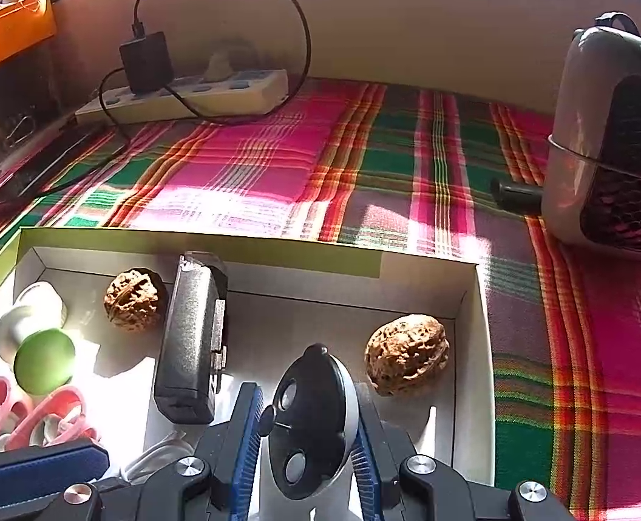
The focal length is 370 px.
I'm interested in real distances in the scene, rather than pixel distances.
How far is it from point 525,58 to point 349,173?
27.5cm

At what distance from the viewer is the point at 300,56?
15.51 inches

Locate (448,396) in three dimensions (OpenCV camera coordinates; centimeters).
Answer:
(4.9, 5.0, 12.8)

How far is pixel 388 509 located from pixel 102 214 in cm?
24.7

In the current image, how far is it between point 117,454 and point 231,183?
181 mm

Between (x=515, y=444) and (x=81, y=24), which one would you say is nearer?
(x=515, y=444)

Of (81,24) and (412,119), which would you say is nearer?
(412,119)

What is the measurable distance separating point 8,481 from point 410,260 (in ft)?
0.512

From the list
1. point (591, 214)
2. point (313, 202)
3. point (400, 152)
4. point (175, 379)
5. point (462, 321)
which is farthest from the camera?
point (400, 152)

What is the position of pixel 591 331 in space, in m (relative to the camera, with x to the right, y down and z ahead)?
(0.136, 0.031, 0.147)

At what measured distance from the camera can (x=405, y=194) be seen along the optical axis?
8.91 inches

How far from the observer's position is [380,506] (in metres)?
0.065

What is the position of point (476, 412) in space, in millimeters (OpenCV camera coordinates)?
(50, 46, 103)

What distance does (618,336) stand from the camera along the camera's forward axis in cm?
14.4

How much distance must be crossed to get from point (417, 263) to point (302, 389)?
6.4cm

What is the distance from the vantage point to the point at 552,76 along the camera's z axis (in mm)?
320

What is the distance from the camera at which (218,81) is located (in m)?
0.346

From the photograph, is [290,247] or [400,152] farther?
[400,152]

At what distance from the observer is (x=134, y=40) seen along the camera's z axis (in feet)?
1.033

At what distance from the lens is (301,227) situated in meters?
0.204

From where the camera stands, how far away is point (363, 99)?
1.155 ft

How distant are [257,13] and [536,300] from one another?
0.409m

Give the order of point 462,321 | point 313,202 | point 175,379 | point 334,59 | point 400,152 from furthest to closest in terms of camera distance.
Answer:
point 334,59
point 400,152
point 313,202
point 462,321
point 175,379
